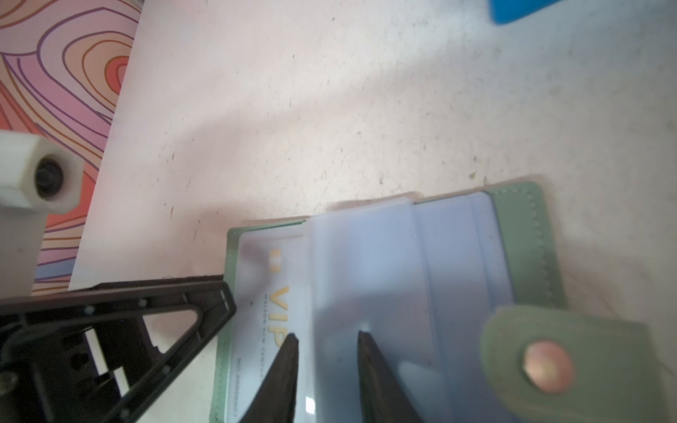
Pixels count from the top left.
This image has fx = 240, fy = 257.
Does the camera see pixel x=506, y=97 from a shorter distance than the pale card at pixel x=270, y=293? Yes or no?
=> yes
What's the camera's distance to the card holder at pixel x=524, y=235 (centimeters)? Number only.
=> 7.9
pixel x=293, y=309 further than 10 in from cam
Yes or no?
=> no
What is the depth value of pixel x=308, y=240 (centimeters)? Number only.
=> 12.1
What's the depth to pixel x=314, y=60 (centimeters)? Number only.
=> 15.8
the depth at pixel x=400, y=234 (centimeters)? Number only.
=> 9.7
